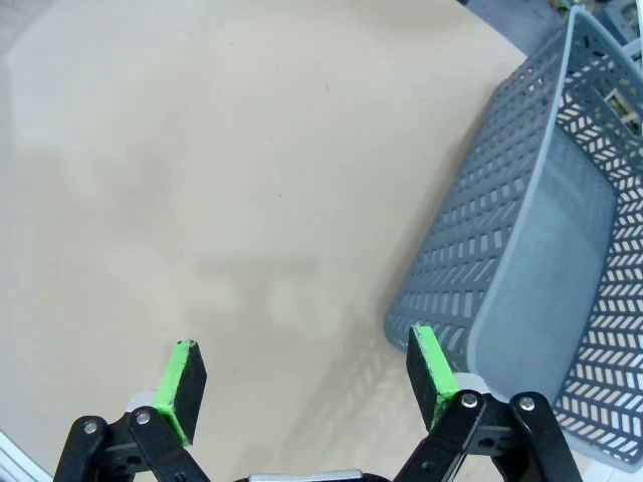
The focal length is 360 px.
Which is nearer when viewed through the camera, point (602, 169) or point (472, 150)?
point (472, 150)

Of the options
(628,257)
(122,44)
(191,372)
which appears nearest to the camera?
(191,372)

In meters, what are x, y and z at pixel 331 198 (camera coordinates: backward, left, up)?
(-0.261, -0.007, 0.037)

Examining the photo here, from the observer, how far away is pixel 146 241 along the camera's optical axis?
0.765 ft

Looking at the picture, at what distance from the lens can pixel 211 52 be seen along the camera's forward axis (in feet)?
0.844

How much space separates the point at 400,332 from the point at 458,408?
137mm

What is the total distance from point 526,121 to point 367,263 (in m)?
0.147

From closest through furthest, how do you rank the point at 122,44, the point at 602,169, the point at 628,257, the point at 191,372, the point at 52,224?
the point at 191,372, the point at 52,224, the point at 122,44, the point at 628,257, the point at 602,169

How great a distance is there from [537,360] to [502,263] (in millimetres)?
202

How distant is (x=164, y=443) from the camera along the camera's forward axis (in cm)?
7.8

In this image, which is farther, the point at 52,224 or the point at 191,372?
the point at 52,224

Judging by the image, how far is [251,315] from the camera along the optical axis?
24.2 centimetres

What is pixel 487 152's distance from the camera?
239 millimetres

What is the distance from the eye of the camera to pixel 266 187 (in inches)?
9.97

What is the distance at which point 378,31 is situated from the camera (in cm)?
28.9

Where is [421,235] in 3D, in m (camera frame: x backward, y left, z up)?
(-0.272, -0.077, 0.011)

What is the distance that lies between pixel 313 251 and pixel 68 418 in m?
0.227

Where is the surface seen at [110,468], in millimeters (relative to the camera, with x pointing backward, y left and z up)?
(-79, 61, -63)

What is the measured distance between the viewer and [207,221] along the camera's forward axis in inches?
9.56

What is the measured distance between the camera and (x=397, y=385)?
255mm

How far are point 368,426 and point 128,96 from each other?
12.23 inches

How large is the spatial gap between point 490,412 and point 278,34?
0.990ft

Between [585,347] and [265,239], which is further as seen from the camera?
[585,347]
